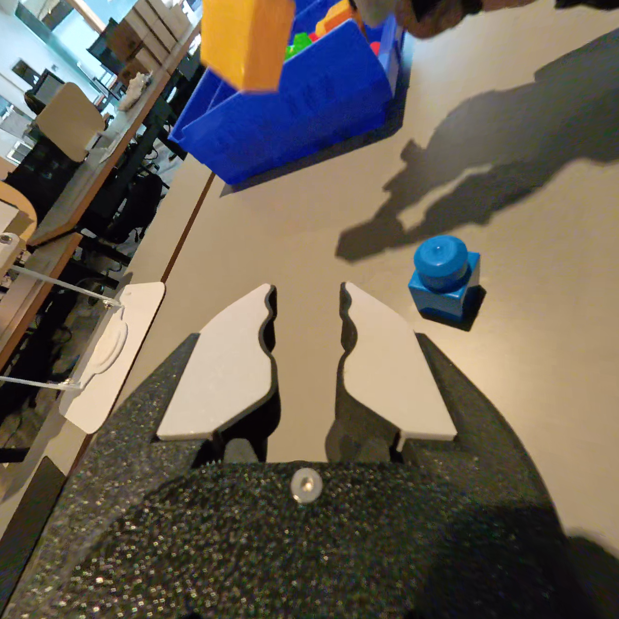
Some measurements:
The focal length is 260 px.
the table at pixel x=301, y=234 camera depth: 12 inches.
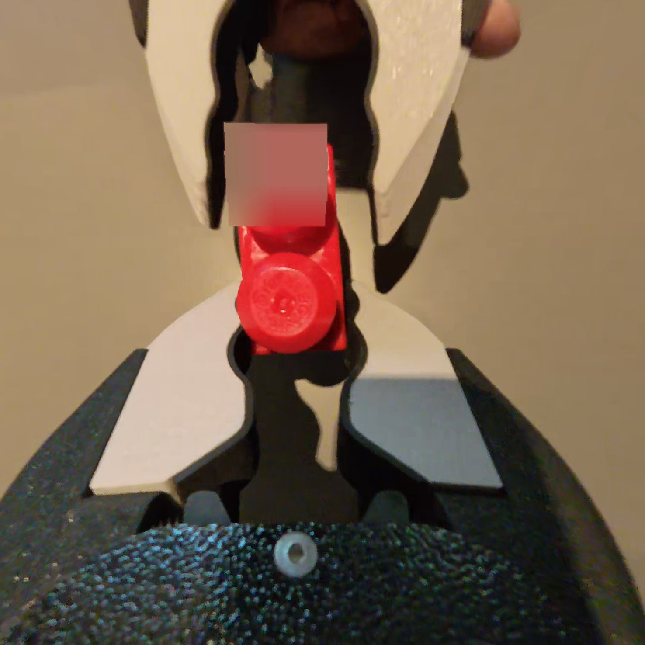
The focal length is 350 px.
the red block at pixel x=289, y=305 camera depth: 3 inches.
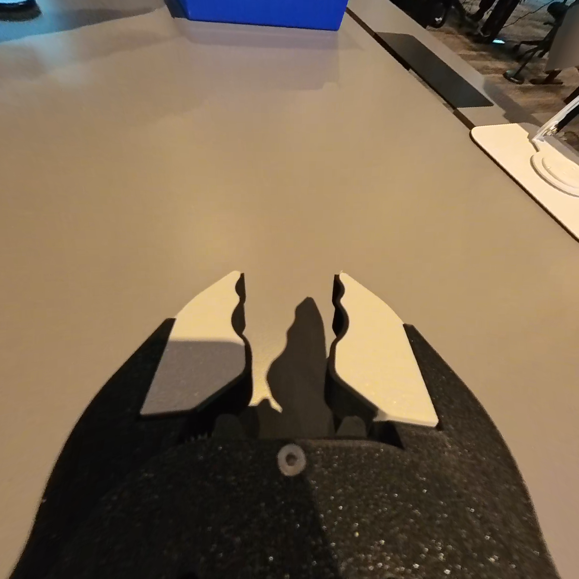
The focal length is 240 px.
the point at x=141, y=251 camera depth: 7 inches.
